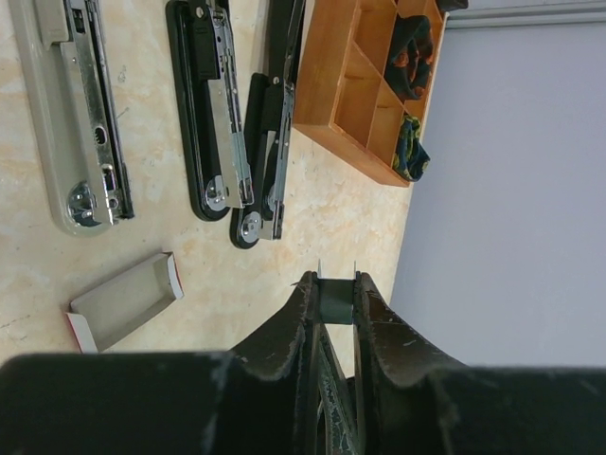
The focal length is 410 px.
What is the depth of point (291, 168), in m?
0.420
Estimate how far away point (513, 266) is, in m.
0.752
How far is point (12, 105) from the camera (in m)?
0.202
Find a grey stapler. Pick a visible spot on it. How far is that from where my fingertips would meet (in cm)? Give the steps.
Where the fingertips would meet: pixel (337, 281), depth ~ 14.9 cm
Grey stapler: pixel (58, 24), depth ~ 19.4 cm
Forward = object depth - fingertip depth = 19.4 - 14.9 = 4.5 cm
Right of the fingertips ~ -13.4 cm
Down from the fingertips ~ -11.7 cm
Total distance = sqrt(forward**2 + right**2 + down**2) = sqrt(4.5**2 + (-13.4)**2 + (-11.7)**2) = 18.3 cm
